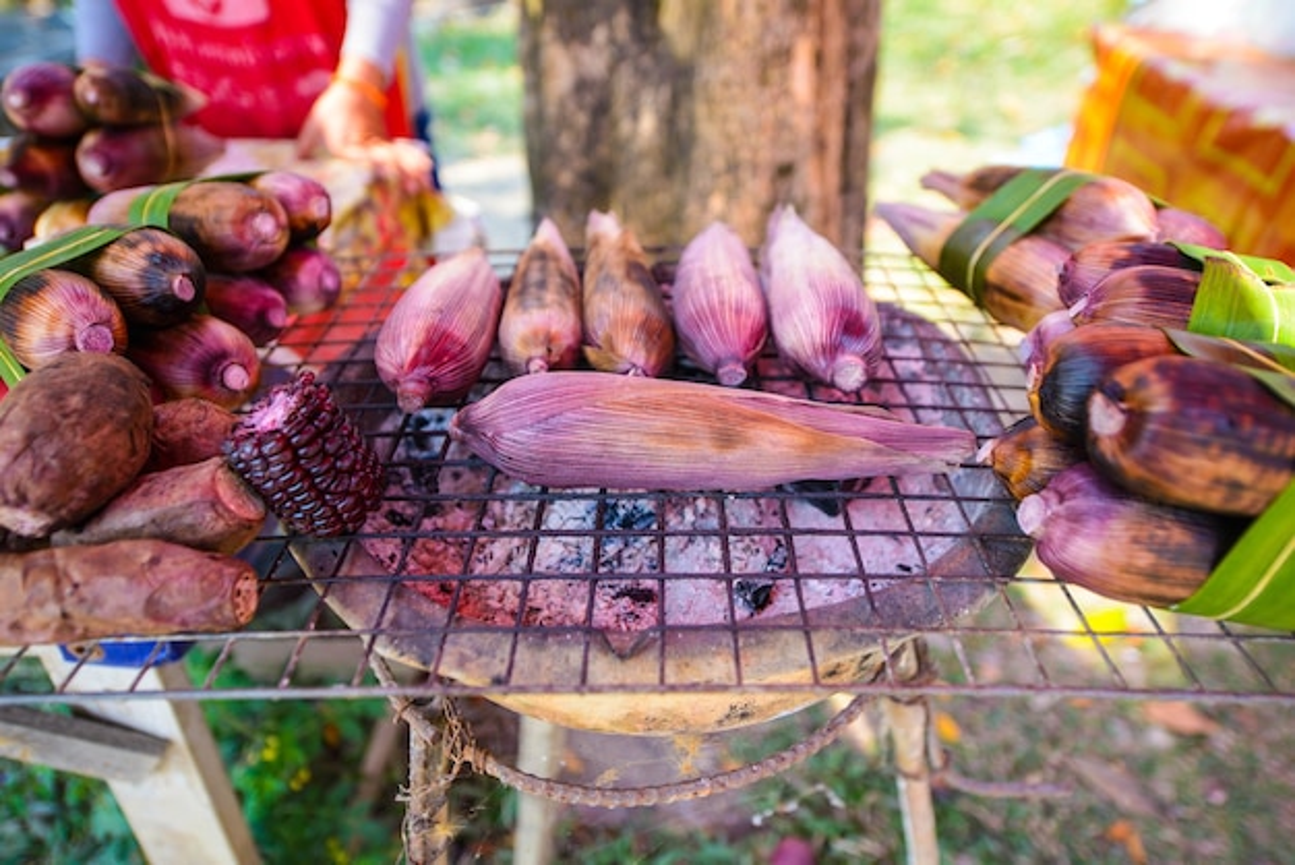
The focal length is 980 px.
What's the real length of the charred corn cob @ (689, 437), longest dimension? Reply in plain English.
I'd guess 205 mm.
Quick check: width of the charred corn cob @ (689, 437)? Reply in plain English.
Around 41 mm, I'd say.
